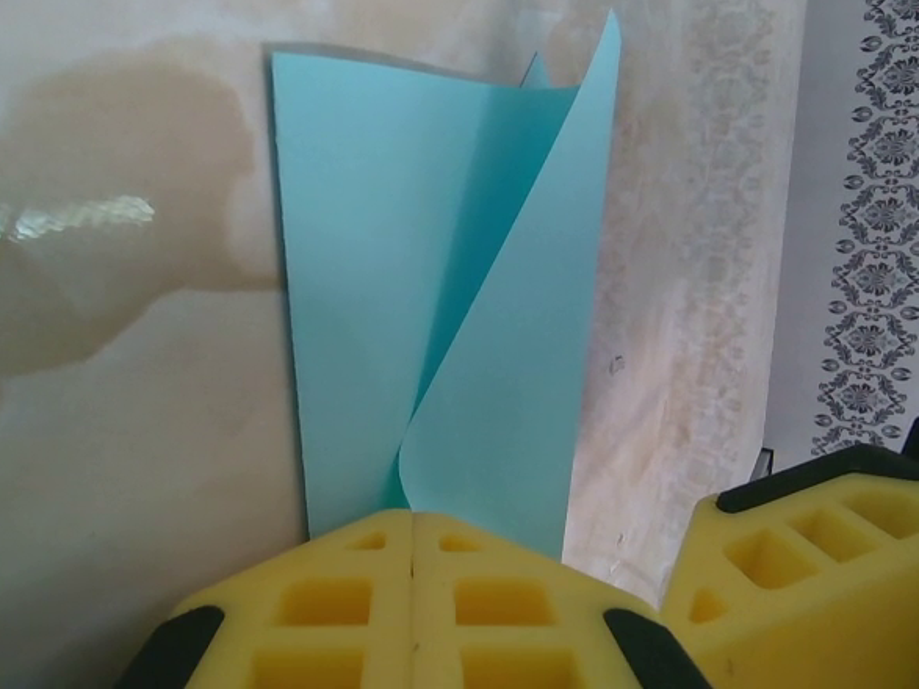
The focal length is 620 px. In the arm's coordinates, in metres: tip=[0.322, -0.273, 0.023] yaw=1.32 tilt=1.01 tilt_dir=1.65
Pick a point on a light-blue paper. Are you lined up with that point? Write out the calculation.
Light-blue paper: at (373, 266)
Where the gripper would land if lowered vertically: (413, 543)
Offset right in the image ≈ 0.000 m
Offset up in the image ≈ 0.041 m
Image right, in the arm's axes = (cos(yaw), sin(yaw)) = (cos(1.32), sin(1.32)) = (0.248, 0.969)
Image up, in the arm's axes = (-sin(yaw), cos(yaw)) = (-0.969, 0.248)
Move = offset right × image right + offset up × image up = 0.000 × (0.248, 0.969) + 0.041 × (-0.969, 0.248) = (-0.040, 0.010) m
New position = tip + move = (0.322, -0.273) + (-0.040, 0.010) = (0.282, -0.263) m
Length of the move = √((-0.040)² + 0.010²) = 0.041 m
Lined up (within 0.02 m)? 0.041 ≥ 0.02, so no
